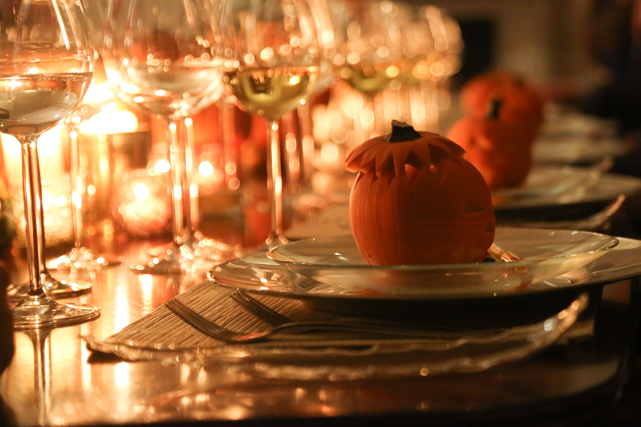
Question: length the metal fork @ [300, 327] please
Answer: 19.2 centimetres

Question: How far does the ribbed placemat @ [237, 320] lie from the point of view of this shot?
Answer: 88.1 centimetres

Question: Estimate the camera's range to the metal fork @ [300, 327].
Answer: 84.6 centimetres

Question: Depth reading at the silver charger plate @ [423, 304]?
Answer: 83.4 centimetres

